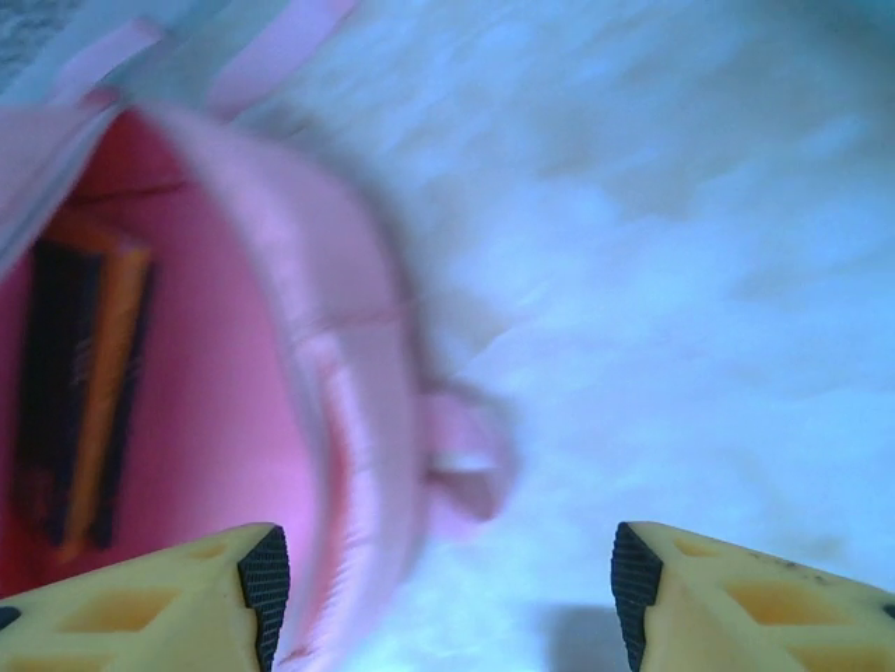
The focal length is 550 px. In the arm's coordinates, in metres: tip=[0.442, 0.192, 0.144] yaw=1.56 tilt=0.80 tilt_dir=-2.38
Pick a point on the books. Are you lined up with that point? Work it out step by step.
Books: pixel (84, 405)
Where the gripper would land if it went straight down: (657, 465)
Error right in the image ≈ -0.291 m
Error up in the image ≈ 0.021 m
Image right, in the arm's axes = (cos(yaw), sin(yaw)) = (cos(1.56), sin(1.56)) = (0.011, 1.000)
Image up, in the arm's axes = (-sin(yaw), cos(yaw)) = (-1.000, 0.011)
Move = error right · image right + error up · image up = -0.291 · (0.011, 1.000) + 0.021 · (-1.000, 0.011) = (-0.024, -0.291) m
Target = tip + move = (0.442, 0.192) + (-0.024, -0.291) = (0.418, -0.099) m
Distance to move = √((-0.024)² + (-0.291)²) = 0.292 m
Lined up (within 0.02 m)? 0.292 ≥ 0.02, so no
